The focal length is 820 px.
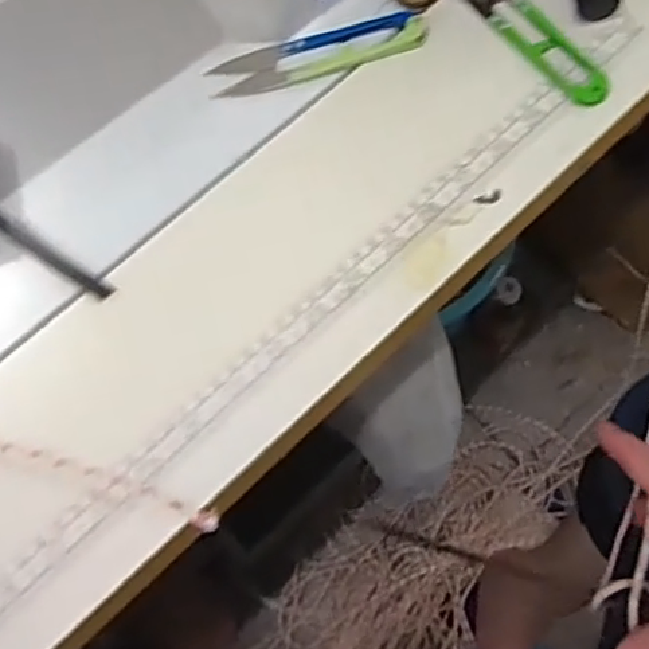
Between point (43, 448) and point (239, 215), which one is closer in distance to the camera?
point (43, 448)

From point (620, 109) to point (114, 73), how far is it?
10.95 inches

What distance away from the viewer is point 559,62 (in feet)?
1.37

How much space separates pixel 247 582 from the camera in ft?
3.60

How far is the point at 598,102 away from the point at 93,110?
0.27 meters

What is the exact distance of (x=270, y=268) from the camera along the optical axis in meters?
0.45

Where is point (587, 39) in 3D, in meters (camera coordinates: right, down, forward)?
(0.144, -0.156, 0.421)

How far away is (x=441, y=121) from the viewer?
444 mm

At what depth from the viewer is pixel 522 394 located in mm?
1112

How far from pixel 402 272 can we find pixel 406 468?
0.700 ft

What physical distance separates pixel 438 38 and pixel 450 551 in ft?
2.32

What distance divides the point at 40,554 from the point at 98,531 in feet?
0.09

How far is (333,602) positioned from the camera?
1078 mm

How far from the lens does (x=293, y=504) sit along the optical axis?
3.606 ft

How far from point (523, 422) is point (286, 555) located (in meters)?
0.35

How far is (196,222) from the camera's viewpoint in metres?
0.44

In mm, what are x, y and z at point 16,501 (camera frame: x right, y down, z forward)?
(-135, 77, 399)

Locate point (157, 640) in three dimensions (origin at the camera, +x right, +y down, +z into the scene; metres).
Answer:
(-0.190, 0.368, 1.052)

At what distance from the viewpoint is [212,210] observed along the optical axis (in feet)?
1.45
